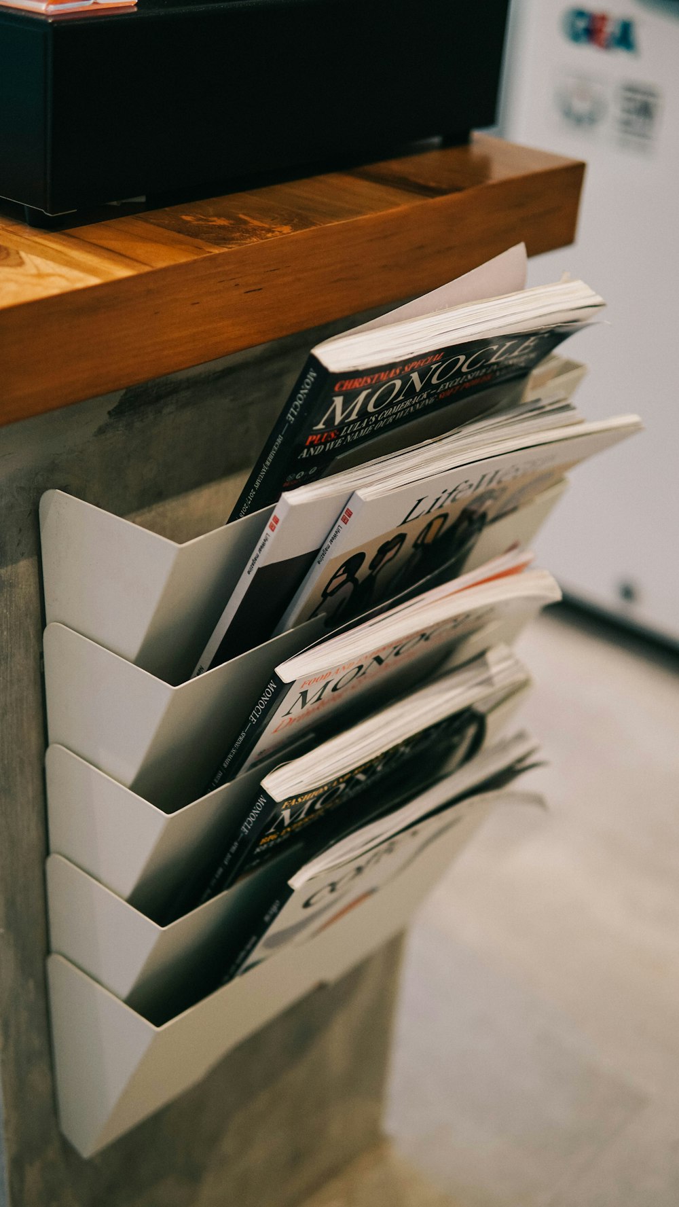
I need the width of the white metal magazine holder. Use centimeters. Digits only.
32

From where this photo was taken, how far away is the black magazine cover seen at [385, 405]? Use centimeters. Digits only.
120

